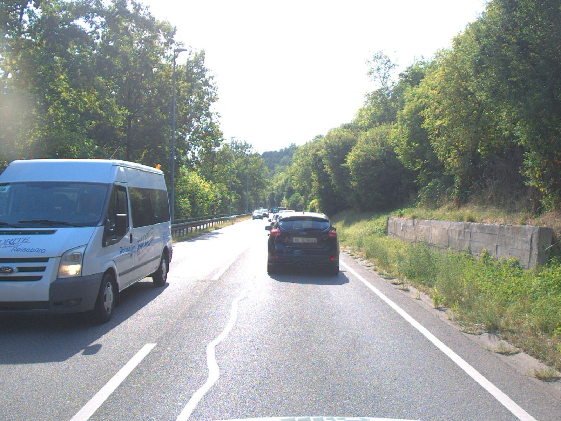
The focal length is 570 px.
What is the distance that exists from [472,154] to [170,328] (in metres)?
17.2

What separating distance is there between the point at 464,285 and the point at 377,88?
121 feet

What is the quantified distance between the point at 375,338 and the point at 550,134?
10038 millimetres

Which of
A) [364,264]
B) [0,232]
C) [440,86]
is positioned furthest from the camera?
[440,86]

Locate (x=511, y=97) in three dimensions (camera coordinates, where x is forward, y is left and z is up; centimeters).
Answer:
(1333, -551, 257)

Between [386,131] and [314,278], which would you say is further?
[386,131]

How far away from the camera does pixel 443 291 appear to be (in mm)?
10021

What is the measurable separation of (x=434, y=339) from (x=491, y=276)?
3437 millimetres

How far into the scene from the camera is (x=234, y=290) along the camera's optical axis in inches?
416

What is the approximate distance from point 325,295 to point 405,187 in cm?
2574

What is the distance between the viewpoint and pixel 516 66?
11.9 metres

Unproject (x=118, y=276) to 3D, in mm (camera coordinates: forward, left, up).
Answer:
(9229, 2614, -1016)

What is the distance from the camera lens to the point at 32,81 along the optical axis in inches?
796

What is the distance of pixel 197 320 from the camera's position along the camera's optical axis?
25.6 feet

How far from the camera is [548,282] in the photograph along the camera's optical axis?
29.5ft

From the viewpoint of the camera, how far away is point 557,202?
1349cm

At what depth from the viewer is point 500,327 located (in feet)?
23.7

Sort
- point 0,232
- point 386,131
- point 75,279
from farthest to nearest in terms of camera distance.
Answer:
point 386,131, point 0,232, point 75,279

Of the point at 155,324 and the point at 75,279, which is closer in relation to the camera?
the point at 155,324

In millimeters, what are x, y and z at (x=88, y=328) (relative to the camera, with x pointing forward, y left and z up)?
(7370, 2471, -1450)

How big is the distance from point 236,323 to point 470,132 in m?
14.5

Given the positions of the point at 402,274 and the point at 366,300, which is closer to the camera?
the point at 366,300

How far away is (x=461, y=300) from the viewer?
9367mm
